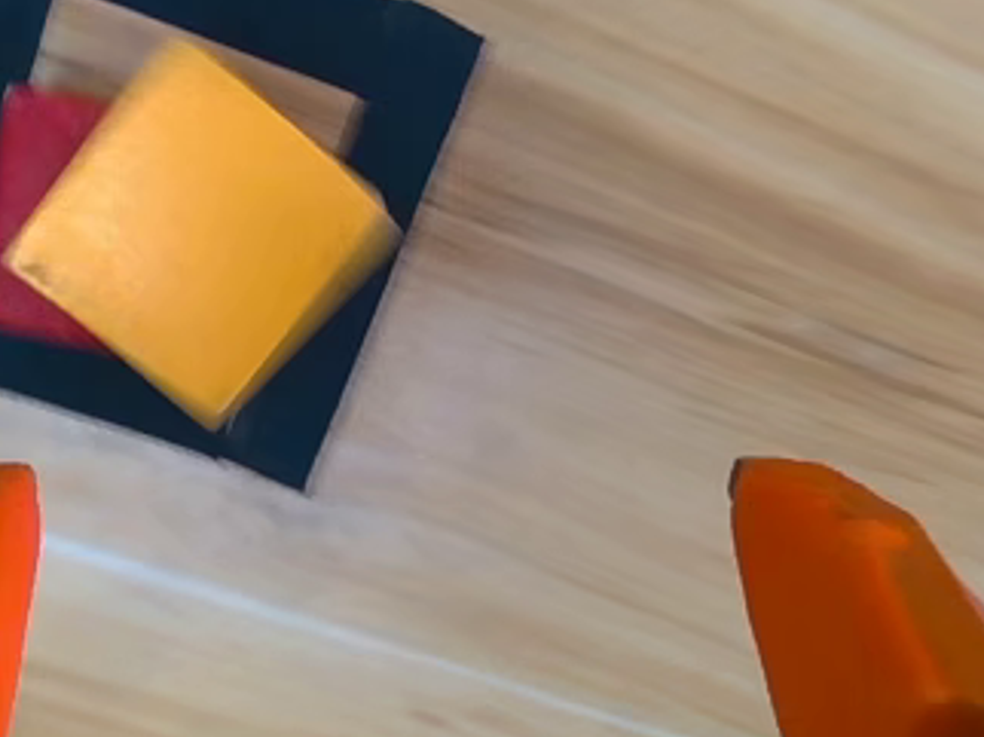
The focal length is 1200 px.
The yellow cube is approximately 41 mm in width.
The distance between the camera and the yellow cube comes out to 168 mm.
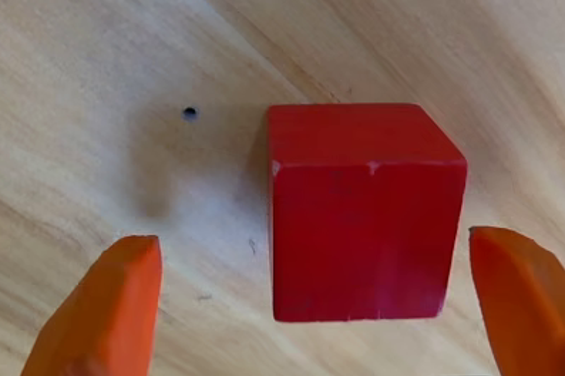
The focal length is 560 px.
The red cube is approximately 39 mm in width.
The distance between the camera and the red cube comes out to 112 mm.
